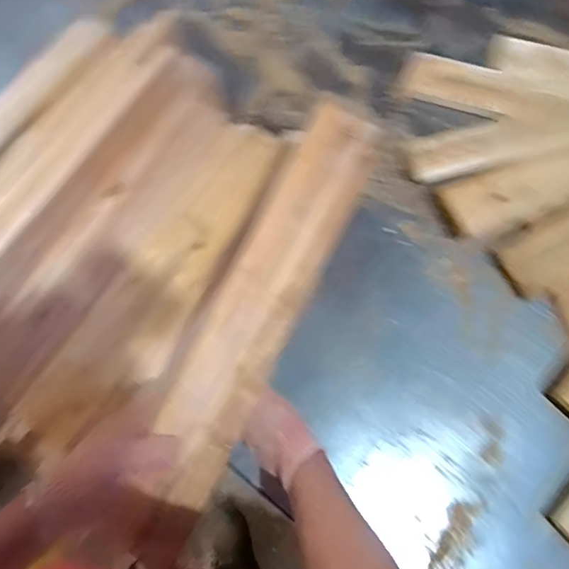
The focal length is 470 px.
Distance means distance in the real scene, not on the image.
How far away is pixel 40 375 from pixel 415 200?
570 millimetres

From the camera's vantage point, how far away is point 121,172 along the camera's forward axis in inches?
25.58

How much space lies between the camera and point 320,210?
0.486m

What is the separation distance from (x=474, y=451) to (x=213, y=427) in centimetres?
38.2

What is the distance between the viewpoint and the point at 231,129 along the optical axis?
0.679 m

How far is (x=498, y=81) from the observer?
2.498 feet

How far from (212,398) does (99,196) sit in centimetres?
34.8

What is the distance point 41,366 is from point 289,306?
0.327 metres

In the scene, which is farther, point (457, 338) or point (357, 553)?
point (457, 338)

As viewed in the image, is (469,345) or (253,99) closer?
(469,345)

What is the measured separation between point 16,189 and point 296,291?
387mm

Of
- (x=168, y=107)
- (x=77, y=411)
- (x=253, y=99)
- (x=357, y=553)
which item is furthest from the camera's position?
(x=253, y=99)

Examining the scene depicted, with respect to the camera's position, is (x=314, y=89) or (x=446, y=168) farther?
(x=314, y=89)

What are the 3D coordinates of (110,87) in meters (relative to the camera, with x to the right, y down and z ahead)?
(-0.244, -0.276, 0.633)

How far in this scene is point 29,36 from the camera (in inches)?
36.07

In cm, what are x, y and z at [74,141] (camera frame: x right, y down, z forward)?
(-27.6, -18.7, 59.4)

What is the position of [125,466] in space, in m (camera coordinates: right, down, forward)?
(-0.146, 0.166, 0.430)

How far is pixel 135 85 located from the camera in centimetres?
62.1

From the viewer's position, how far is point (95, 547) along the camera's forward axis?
1.383ft

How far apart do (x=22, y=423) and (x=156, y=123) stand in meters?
0.435

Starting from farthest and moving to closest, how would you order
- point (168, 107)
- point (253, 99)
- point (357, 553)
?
point (253, 99) → point (168, 107) → point (357, 553)

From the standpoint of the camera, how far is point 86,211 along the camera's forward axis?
62.9cm

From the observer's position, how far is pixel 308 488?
467 millimetres
